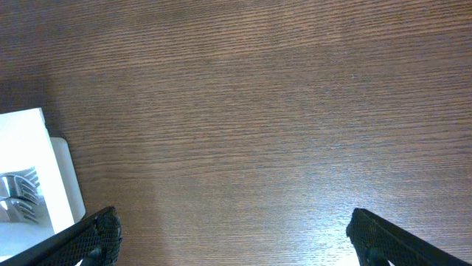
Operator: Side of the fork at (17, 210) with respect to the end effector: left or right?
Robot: Left
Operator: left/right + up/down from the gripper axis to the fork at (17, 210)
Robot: Left 21.2 cm; down 9.5 cm
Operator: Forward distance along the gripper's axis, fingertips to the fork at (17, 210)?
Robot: Around 10.6 cm
